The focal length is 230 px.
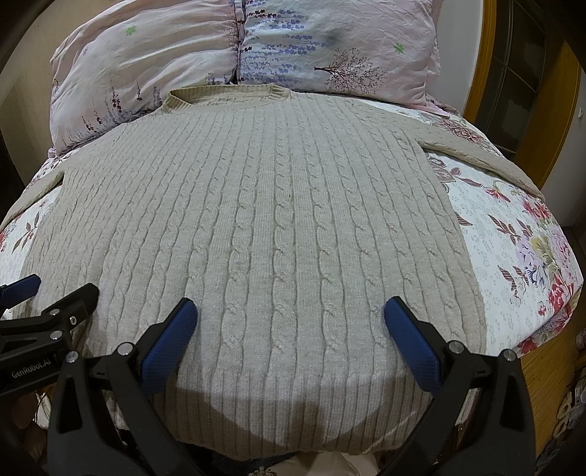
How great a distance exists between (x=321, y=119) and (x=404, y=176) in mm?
145

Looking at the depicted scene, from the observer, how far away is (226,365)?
0.289ft

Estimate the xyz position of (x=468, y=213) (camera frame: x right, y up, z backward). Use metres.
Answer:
(0.169, 0.025, -0.166)

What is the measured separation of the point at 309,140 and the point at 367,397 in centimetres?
22.5

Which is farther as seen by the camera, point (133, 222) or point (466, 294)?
point (133, 222)

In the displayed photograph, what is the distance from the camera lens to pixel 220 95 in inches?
13.14

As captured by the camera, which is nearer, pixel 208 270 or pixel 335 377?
pixel 335 377

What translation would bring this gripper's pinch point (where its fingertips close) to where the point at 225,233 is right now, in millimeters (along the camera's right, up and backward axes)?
(-43, 40, -8)

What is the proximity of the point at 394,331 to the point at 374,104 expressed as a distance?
0.42 meters

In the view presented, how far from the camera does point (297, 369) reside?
0.09 meters

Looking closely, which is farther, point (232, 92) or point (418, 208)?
point (232, 92)

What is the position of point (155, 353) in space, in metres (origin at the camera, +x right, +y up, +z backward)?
(-0.050, -0.041, -0.063)

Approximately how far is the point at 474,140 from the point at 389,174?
339 millimetres

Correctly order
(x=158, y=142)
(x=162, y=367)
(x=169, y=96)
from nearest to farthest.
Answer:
1. (x=162, y=367)
2. (x=158, y=142)
3. (x=169, y=96)

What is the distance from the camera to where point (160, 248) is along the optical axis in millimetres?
129

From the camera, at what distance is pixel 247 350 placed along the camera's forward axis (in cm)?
9.4

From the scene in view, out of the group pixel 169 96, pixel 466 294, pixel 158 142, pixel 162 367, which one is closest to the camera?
pixel 162 367

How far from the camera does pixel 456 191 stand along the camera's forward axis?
18.5 centimetres

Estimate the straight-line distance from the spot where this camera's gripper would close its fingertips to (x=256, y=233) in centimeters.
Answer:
4.7

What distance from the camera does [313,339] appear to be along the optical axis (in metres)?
0.10

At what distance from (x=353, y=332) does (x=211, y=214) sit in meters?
0.12

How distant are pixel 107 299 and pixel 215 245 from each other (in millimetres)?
83

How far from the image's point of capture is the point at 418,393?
7.7 cm

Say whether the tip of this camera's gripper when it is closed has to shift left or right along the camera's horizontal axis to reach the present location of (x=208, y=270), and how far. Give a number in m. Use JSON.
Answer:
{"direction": "left", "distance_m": 0.048}

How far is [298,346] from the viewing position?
3.75 inches

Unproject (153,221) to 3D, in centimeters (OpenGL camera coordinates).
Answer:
(-10.3, 1.3, -14.4)

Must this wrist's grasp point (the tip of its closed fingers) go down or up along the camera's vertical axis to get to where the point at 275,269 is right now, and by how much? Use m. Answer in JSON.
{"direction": "up", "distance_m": 0.020}
